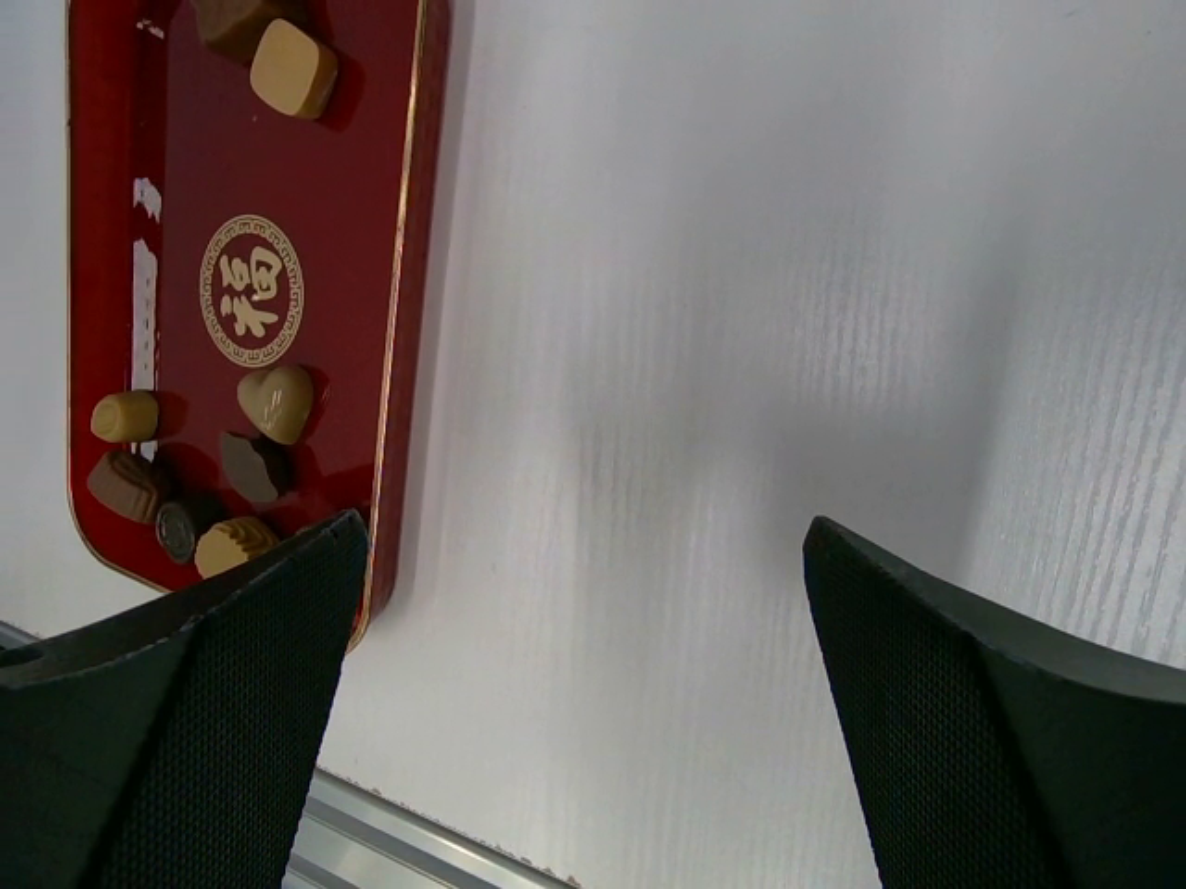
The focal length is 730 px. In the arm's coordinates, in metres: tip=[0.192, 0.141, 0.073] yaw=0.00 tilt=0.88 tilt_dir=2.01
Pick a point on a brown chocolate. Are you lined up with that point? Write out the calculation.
Brown chocolate: pixel (232, 26)
Spot straight below the gripper: (682, 490)
Error right in the image ~ -0.150 m
Error up in the image ~ 0.145 m
Image right, in the arm's axes = (cos(yaw), sin(yaw)) = (cos(0.00), sin(0.00)) = (1.000, 0.000)
Image up, in the arm's axes = (-sin(yaw), cos(yaw)) = (0.000, 1.000)
Move = error right * image right + error up * image up = -0.150 * (1.000, 0.000) + 0.145 * (0.000, 1.000) = (-0.150, 0.145) m
Target = tip + move = (0.192, 0.141) + (-0.150, 0.145) = (0.042, 0.286) m
Length of the move = sqrt((-0.150)**2 + 0.145**2) = 0.209 m
Lined up (within 0.02 m)? 0.209 >= 0.02, so no
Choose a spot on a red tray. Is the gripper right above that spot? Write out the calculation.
Red tray: pixel (191, 176)
Spot straight below the gripper: (682, 490)
Error right in the image ~ -0.195 m
Error up in the image ~ 0.105 m
Image right, in the arm's axes = (cos(yaw), sin(yaw)) = (cos(0.00), sin(0.00)) = (1.000, 0.000)
Image up, in the arm's axes = (-sin(yaw), cos(yaw)) = (0.000, 1.000)
Move = error right * image right + error up * image up = -0.195 * (1.000, 0.000) + 0.105 * (0.000, 1.000) = (-0.195, 0.105) m
Target = tip + move = (0.192, 0.141) + (-0.195, 0.105) = (-0.003, 0.246) m
Length of the move = sqrt((-0.195)**2 + 0.105**2) = 0.221 m
Lined up (within 0.02 m)? 0.221 >= 0.02, so no
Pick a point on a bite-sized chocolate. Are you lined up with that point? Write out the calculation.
Bite-sized chocolate: pixel (182, 519)
Spot straight below the gripper: (682, 490)
Error right in the image ~ -0.192 m
Error up in the image ~ -0.024 m
Image right, in the arm's axes = (cos(yaw), sin(yaw)) = (cos(0.00), sin(0.00)) = (1.000, 0.000)
Image up, in the arm's axes = (-sin(yaw), cos(yaw)) = (0.000, 1.000)
Move = error right * image right + error up * image up = -0.192 * (1.000, 0.000) + (-0.024) * (0.000, 1.000) = (-0.192, -0.024) m
Target = tip + move = (0.192, 0.141) + (-0.192, -0.024) = (0.000, 0.117) m
Length of the move = sqrt((-0.192)**2 + (-0.024)**2) = 0.193 m
Lined up (within 0.02 m)? 0.193 >= 0.02, so no
